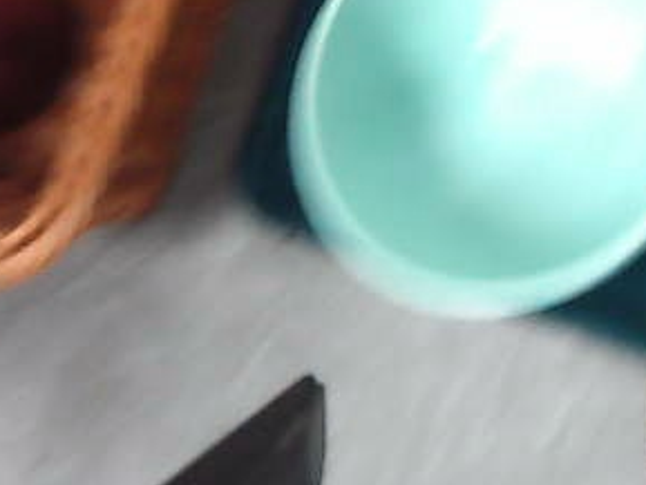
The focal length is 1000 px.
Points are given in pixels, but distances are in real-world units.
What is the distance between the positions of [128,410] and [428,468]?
0.119m

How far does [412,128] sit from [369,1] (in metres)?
0.042

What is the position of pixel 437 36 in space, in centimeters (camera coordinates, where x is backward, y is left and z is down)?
(-31.5, -3.6, -6.5)

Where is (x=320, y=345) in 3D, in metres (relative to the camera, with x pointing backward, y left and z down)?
(-0.344, 0.000, 0.034)

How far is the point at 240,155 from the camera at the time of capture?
37.5 centimetres

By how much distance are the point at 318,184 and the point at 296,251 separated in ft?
0.245

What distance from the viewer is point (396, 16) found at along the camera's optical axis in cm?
30.6

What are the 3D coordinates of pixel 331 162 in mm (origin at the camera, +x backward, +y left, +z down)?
(-289, -2, -23)

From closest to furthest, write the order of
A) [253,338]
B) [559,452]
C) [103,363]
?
[559,452]
[253,338]
[103,363]

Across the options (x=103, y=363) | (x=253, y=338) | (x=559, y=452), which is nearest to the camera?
(x=559, y=452)

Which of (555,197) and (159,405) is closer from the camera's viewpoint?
(555,197)

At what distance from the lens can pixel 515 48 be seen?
1.038 feet

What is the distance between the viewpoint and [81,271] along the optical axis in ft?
1.324

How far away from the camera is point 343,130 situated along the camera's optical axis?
0.296 metres

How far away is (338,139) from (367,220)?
27 millimetres

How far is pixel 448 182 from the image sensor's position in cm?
31.1

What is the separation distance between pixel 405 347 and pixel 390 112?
0.076m

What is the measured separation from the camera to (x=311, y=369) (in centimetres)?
34.4

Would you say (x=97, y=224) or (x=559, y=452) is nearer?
(x=559, y=452)

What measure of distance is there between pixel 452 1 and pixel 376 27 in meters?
0.027

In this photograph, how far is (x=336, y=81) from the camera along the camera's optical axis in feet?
0.972

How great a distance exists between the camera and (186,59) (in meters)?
0.369

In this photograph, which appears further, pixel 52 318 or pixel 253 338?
pixel 52 318
